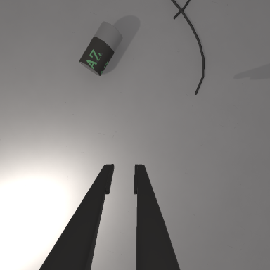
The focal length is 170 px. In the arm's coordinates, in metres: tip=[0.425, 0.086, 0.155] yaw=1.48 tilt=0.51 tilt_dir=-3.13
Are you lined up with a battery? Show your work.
Battery: pixel (101, 49)
Spot straight below the gripper: (137, 147)
Gap right in the image ≈ -0.045 m
Gap up in the image ≈ 0.132 m
Image right, in the arm's axes = (cos(yaw), sin(yaw)) = (cos(1.48), sin(1.48)) = (0.091, 0.996)
Image up, in the arm's axes = (-sin(yaw), cos(yaw)) = (-0.996, 0.091)
Move = gap right * image right + gap up * image up = -0.045 * (0.091, 0.996) + 0.132 * (-0.996, 0.091) = (-0.136, -0.033) m
Target = tip + move = (0.425, 0.086) + (-0.136, -0.033) = (0.289, 0.053) m
Length of the move = sqrt((-0.136)^2 + (-0.033)^2) = 0.140 m
Lined up (within 0.02 m)? 0.140 >= 0.02, so no
